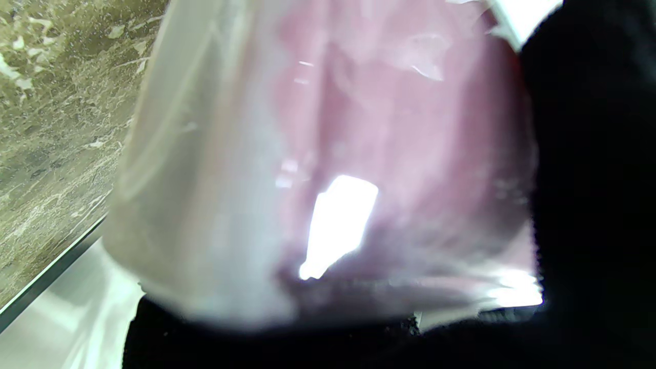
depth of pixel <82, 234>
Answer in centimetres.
43.1 cm.
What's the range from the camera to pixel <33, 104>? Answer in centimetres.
19.1 cm.
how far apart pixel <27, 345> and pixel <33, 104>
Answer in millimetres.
439 mm.
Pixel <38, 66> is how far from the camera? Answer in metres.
0.174 m.
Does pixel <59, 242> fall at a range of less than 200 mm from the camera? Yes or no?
No.
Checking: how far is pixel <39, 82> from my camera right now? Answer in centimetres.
18.3 cm.
